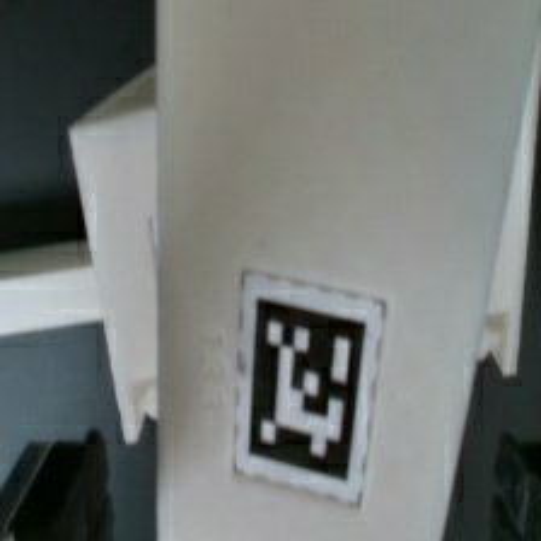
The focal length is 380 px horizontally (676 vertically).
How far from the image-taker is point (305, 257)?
7.1 centimetres

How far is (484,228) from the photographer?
70 millimetres

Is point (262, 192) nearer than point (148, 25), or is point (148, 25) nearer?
point (262, 192)

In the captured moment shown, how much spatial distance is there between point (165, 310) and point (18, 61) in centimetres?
21.2

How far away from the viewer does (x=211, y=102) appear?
6.6 cm

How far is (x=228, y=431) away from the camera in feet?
0.258

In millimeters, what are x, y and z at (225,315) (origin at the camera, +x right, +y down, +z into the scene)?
(-9, 5, 74)

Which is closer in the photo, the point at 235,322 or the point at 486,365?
the point at 235,322

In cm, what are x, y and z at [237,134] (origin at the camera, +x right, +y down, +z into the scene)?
(-0.6, -1.3, 6.7)

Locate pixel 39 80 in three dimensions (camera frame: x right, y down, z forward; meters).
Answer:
(-0.139, -0.062, 0.227)

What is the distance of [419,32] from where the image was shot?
0.210 feet

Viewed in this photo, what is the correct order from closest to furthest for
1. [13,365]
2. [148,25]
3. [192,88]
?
[192,88], [148,25], [13,365]

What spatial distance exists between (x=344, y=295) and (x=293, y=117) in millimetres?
21

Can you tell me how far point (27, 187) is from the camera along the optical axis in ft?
0.783

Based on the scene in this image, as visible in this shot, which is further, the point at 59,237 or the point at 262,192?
the point at 59,237

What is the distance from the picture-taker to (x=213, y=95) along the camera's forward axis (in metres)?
0.066

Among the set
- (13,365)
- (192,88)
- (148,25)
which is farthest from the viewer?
(13,365)

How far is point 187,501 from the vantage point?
82mm

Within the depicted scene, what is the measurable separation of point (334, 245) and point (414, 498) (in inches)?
1.45

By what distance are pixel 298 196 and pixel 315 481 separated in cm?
3.5

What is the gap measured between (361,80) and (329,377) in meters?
0.032

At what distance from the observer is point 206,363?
7.6 cm
